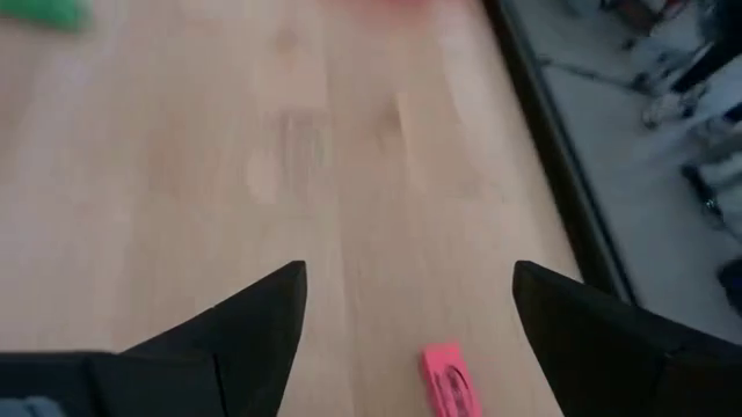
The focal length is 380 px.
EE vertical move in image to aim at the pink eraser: Down.
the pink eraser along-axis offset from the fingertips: 1.3in.
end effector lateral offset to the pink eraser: 1.0in right.
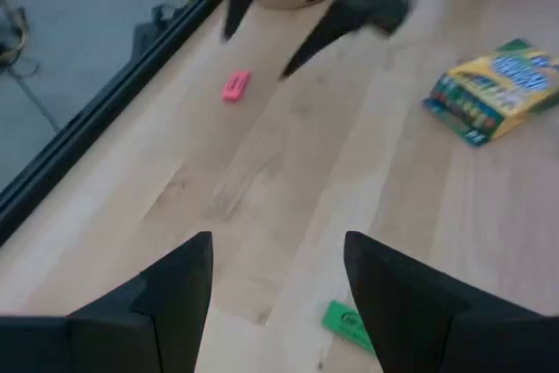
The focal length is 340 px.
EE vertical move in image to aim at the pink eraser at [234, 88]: Up.
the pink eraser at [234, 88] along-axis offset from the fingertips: 11.8in.
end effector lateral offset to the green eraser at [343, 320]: 2.1in right.
